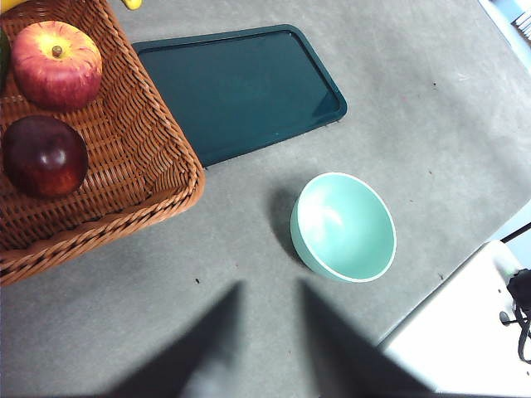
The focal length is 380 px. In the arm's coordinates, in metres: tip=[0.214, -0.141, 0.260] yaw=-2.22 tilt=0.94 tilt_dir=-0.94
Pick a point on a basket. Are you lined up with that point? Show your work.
Basket: at (144, 178)
Where the gripper would land if lowered straight down: (168, 368)
Offset right in the image ≈ -0.048 m
Offset up in the image ≈ 0.166 m
Image right, in the arm's axes = (cos(yaw), sin(yaw)) = (cos(-2.22), sin(-2.22)) = (-0.605, -0.797)
Image up, in the arm's axes = (-sin(yaw), cos(yaw)) = (0.797, -0.605)
Move = offset right × image right + offset up × image up = -0.048 × (-0.605, -0.797) + 0.166 × (0.797, -0.605) = (0.161, -0.062) m
New position = tip + move = (0.214, -0.141) + (0.161, -0.062) = (0.375, -0.203) m
Distance to move = √(0.161² + (-0.062)²) = 0.173 m
Lined up (within 0.02 m)? 0.173 ≥ 0.02, so no
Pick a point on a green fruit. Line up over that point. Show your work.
Green fruit: at (4, 43)
Where the gripper would land if lowered straight down: (168, 368)
Offset right in the image ≈ -0.178 m
Offset up in the image ≈ 0.234 m
Image right, in the arm's axes = (cos(yaw), sin(yaw)) = (cos(-2.22), sin(-2.22)) = (-0.605, -0.797)
Image up, in the arm's axes = (-sin(yaw), cos(yaw)) = (0.797, -0.605)
Move = offset right × image right + offset up × image up = -0.178 × (-0.605, -0.797) + 0.234 × (0.797, -0.605) = (0.294, 0.000) m
New position = tip + move = (0.214, -0.141) + (0.294, 0.000) = (0.508, -0.141) m
Distance to move = √(0.294² + 0.000²) = 0.294 m
Lined up to begin with (within 0.02 m)? 0.294 ≥ 0.02, so no
